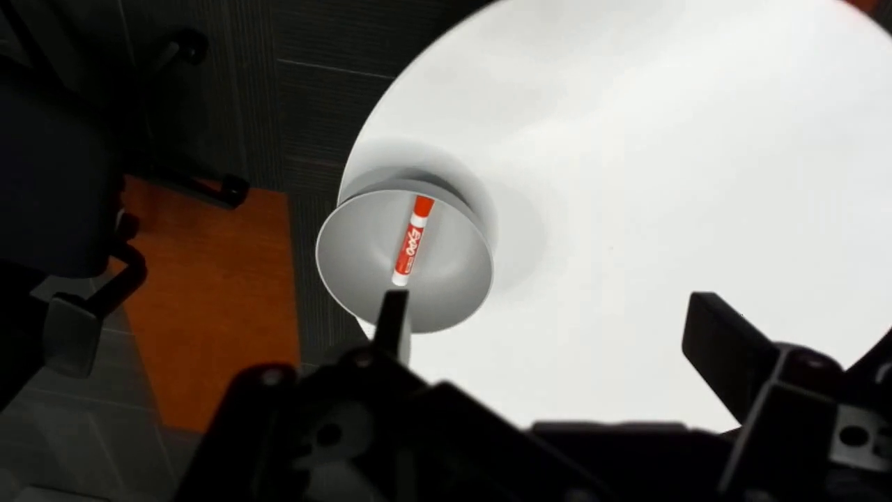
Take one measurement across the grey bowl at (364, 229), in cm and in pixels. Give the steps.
Real span ~ 17.0 cm
Edges: (319, 234), (492, 274)
Apparent span = sqrt((492 - 319)**2 + (274 - 234)**2) = 178 px
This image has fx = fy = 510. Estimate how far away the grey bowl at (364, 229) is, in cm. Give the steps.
Depth = focal length * real span / apparent span = 510 * 17.0 / 178 = 48.7 cm
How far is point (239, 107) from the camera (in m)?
1.255
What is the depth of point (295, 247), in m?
1.470
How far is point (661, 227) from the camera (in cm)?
50.9
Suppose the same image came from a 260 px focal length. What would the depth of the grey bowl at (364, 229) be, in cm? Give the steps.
Depth = focal length * real span / apparent span = 260 * 17.0 / 178 = 24.8 cm
